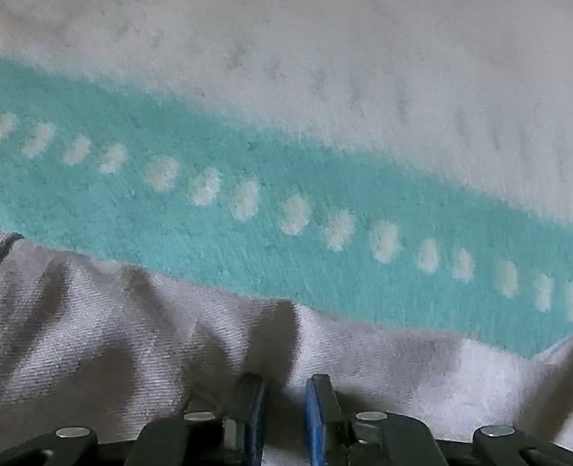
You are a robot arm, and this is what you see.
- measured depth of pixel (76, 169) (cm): 19.7
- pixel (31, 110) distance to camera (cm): 21.1
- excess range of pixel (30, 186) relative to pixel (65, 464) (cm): 11.3
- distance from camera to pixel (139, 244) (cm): 18.4
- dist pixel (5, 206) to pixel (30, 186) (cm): 1.2
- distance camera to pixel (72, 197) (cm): 19.0
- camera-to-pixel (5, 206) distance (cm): 18.3
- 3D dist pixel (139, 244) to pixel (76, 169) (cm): 4.1
